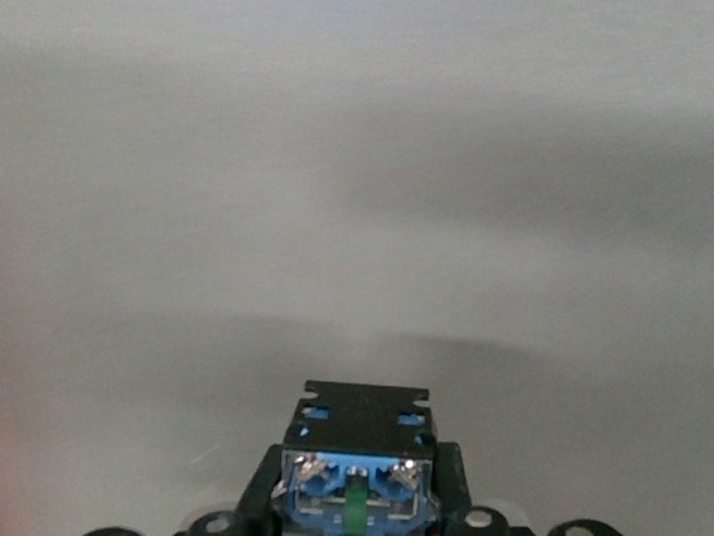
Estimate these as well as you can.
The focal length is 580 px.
1. Estimate how far from the lens point (300, 235) is.
approximately 196 mm
2. Estimate how far from the lens the button at (355, 491) is.
approximately 124 mm
3. Estimate how far from the lens point (280, 391) is.
approximately 222 mm
